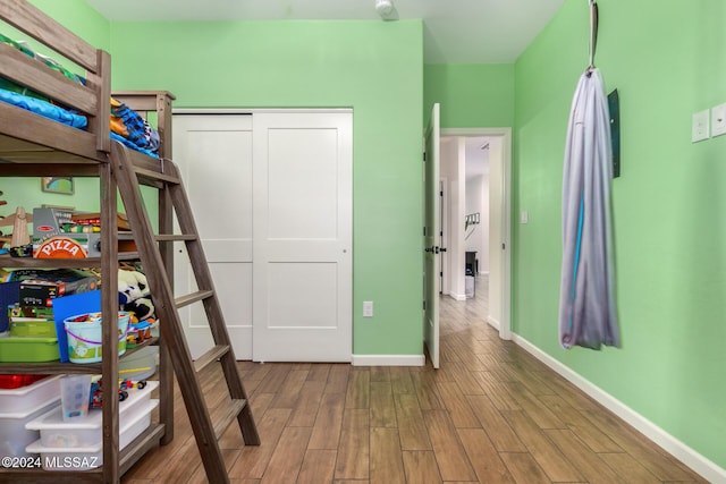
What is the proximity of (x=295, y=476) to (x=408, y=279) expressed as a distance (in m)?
1.60

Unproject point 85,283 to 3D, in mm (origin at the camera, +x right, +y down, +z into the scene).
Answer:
(-1136, 172, 1438)

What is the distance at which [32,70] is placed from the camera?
3.29ft

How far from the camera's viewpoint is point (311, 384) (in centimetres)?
237

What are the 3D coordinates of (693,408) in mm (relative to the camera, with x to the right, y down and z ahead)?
(1414, 713, 1500)

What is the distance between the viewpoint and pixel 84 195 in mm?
2535

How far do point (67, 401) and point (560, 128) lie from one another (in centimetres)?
315

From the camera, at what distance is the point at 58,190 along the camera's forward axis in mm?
2281

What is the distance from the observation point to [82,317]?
1295 millimetres

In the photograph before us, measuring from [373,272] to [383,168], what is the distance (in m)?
0.82

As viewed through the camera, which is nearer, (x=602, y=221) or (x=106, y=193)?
(x=106, y=193)

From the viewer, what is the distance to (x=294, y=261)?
2.77 metres

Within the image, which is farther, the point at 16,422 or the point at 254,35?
the point at 254,35

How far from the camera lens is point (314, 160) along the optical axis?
276cm

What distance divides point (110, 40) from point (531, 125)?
11.3ft

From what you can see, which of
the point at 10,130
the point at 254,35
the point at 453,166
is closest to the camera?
the point at 10,130

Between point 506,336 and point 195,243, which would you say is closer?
point 195,243

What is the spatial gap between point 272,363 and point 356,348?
675mm

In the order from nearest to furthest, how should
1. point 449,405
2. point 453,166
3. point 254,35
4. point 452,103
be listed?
point 449,405 < point 254,35 < point 452,103 < point 453,166

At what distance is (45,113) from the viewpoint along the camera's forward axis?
1.07 meters

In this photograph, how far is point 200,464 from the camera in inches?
60.4

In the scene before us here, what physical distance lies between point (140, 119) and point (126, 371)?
1.29 meters

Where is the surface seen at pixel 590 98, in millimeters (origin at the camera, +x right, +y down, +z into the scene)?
(1026, -650, 1582)
